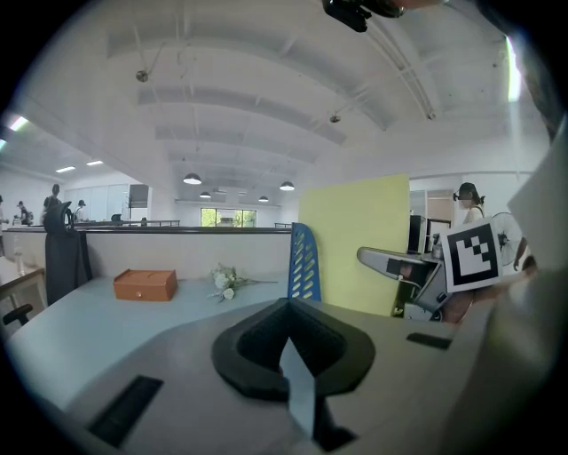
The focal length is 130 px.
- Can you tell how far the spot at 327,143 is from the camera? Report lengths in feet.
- About 11.8 feet
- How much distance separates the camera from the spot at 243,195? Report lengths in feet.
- About 19.6 feet
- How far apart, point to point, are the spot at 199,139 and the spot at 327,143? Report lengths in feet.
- About 12.8 feet
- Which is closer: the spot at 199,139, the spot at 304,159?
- The spot at 199,139
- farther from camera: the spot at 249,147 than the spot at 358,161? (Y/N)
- Y
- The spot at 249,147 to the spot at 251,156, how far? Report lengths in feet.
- About 1.5 feet
